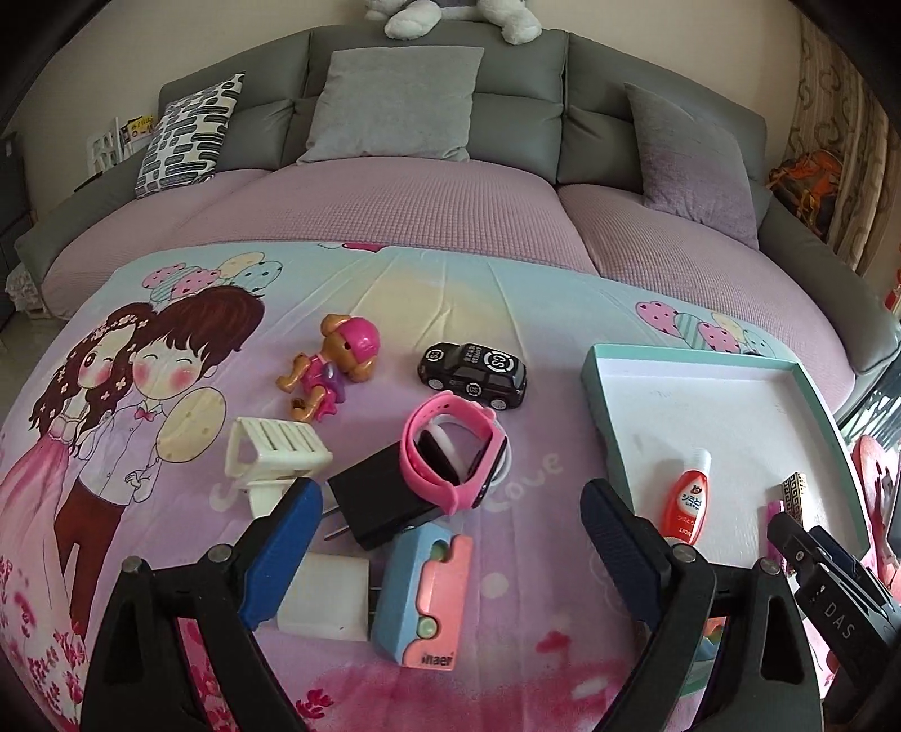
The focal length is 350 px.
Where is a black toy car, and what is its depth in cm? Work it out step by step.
Pixel: (473, 372)
Edges: (423, 355), (525, 389)
Span in pixels = sqrt((525 - 423)^2 + (389 - 355)^2) = 108 px
Actual span ≈ 7.0 cm
Distance from the camera = focal length * actual span / span in pixels = 350 * 7.0 / 108 = 22.7 cm
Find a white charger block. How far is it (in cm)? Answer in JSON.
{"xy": [326, 598], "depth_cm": 12.3}
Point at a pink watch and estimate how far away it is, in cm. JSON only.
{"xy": [489, 468], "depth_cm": 15.1}
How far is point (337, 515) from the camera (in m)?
0.172
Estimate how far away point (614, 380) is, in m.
0.241
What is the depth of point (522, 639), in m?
0.133
